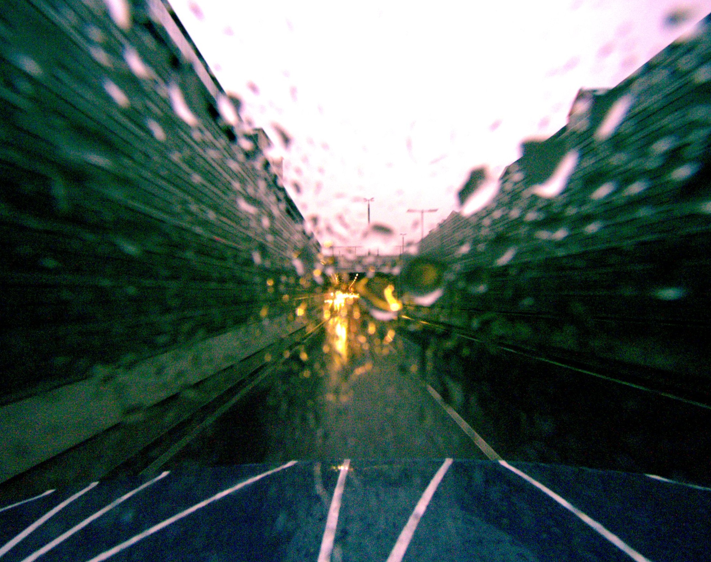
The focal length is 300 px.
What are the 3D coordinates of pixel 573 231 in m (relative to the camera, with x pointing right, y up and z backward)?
(5.33, 1.18, -7.72)

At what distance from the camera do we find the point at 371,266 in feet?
110

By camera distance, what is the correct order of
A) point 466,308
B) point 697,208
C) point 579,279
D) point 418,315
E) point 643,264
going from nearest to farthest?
point 697,208 → point 643,264 → point 579,279 → point 466,308 → point 418,315

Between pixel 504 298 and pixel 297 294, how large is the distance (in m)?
9.93

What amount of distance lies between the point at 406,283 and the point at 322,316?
899cm

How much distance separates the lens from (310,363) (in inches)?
329

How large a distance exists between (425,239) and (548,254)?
14.5 m

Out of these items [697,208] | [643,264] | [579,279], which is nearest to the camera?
[697,208]

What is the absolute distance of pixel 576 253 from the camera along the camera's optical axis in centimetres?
758

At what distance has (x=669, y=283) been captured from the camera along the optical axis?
5.36 m

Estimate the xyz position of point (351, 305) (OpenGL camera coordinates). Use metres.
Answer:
(-1.10, -5.64, -67.90)

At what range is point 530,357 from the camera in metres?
7.94

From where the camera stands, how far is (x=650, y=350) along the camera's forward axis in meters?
5.39

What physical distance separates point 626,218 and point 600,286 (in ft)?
4.85

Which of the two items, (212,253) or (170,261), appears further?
(212,253)

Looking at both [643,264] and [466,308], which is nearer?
[643,264]

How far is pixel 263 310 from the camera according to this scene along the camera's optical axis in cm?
965

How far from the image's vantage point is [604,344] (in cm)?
637

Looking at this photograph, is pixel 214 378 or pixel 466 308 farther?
pixel 466 308

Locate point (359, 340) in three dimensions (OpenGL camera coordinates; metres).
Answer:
(0.15, -2.62, -13.07)

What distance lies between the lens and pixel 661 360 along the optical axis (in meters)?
5.20

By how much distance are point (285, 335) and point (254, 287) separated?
13.9 feet

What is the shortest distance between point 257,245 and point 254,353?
10.8 feet
